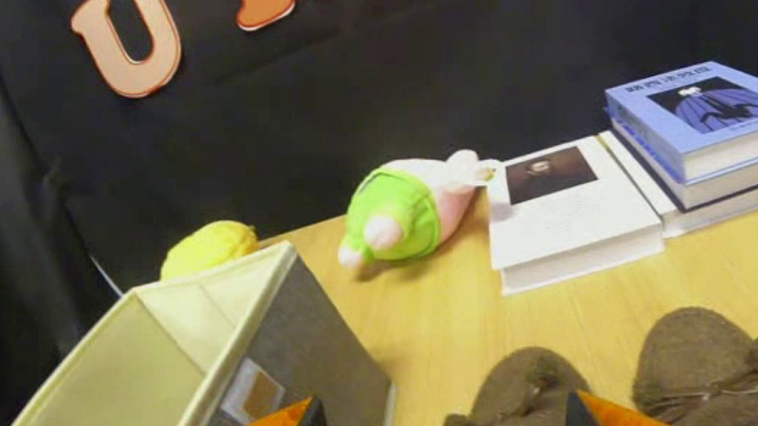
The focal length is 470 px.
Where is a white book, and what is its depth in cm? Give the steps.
Location: (571, 215)
Endpoints: (489, 232), (639, 191)
Size in pixels = sqrt((639 - 489)^2 + (232 - 191)^2) = 156 px
Actual size: about 16.0 cm
Distance from the camera = focal length * actual size / size in pixels = 470 * 16.0 / 156 = 48.2 cm
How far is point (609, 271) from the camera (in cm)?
40.0
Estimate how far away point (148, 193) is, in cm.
88.0
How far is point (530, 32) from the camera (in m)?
0.705
